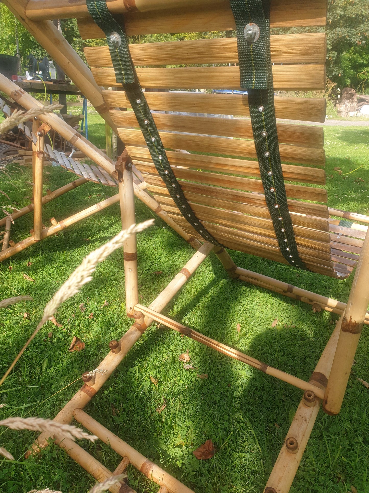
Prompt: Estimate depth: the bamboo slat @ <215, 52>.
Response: 82.8 cm.

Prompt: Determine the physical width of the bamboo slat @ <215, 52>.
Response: Looks like 4.5 cm.

